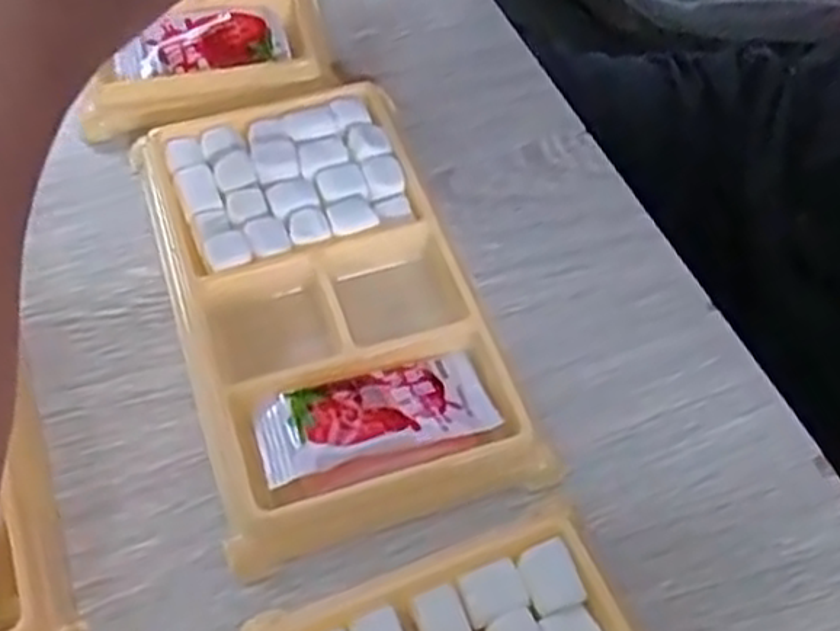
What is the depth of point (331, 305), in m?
0.24
